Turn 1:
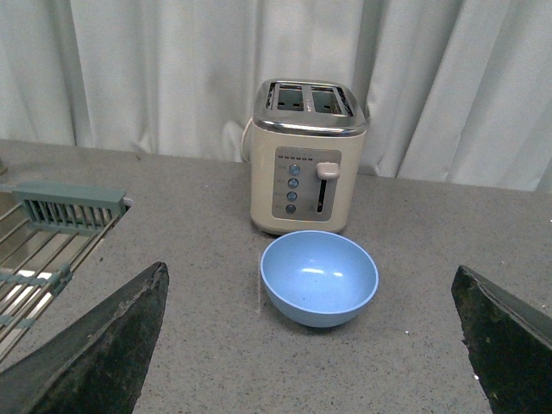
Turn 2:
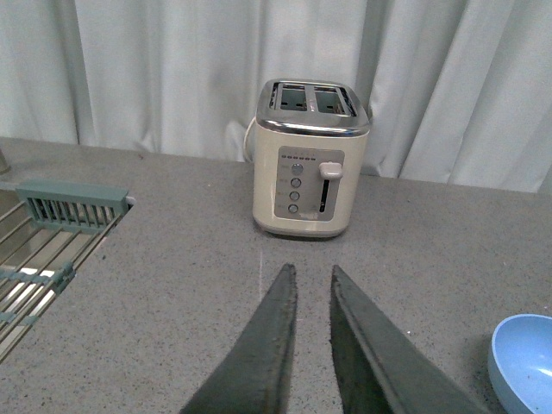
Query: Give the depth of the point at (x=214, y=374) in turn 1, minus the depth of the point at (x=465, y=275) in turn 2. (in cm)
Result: -14.4 cm
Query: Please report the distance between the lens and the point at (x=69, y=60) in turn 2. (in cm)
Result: 68.1 cm
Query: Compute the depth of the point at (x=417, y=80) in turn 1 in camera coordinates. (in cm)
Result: 61.8 cm
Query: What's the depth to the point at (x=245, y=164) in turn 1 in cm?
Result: 74.2 cm
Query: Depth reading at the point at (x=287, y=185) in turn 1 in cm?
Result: 46.4 cm
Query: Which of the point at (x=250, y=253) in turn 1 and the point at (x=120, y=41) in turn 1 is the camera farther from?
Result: the point at (x=120, y=41) in turn 1
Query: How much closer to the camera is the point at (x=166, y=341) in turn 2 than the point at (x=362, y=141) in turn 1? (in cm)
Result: 8.6 cm
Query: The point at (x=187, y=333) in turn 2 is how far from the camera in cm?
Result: 37.4 cm
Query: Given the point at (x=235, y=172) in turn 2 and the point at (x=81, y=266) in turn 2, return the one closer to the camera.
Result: the point at (x=81, y=266) in turn 2
